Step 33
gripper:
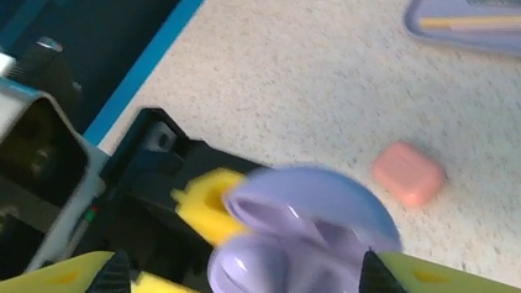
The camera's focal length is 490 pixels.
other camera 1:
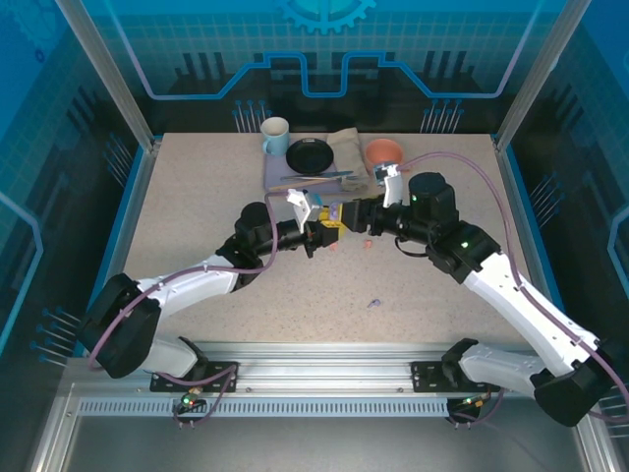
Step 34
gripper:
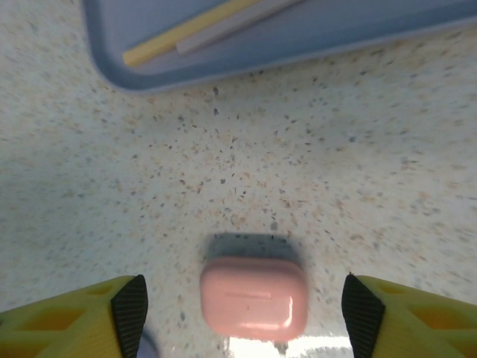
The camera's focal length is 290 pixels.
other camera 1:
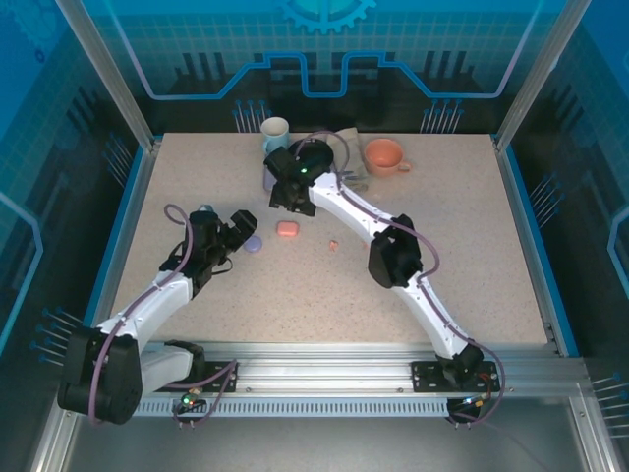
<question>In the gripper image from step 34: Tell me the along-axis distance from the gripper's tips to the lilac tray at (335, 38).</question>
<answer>Approx. 9.4 centimeters</answer>
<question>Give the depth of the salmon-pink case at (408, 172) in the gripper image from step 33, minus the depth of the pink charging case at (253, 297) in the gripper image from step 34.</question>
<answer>25.3 centimeters</answer>
